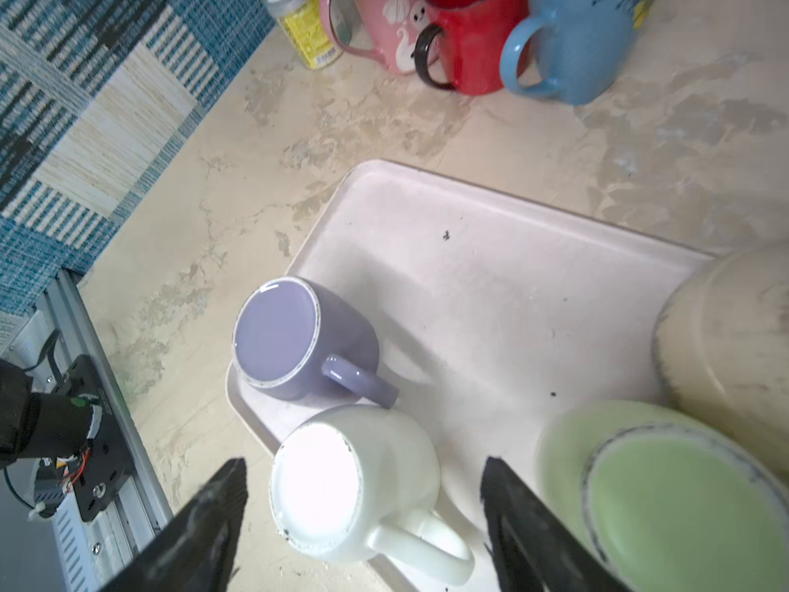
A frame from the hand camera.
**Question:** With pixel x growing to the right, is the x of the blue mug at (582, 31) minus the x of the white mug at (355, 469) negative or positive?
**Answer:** Positive

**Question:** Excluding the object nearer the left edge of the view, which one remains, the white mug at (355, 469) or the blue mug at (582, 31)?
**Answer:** The blue mug

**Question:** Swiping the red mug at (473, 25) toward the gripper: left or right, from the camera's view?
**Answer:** Left

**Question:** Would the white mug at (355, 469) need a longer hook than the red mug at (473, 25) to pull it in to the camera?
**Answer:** No

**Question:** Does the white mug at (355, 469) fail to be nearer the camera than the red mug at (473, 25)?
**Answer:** No

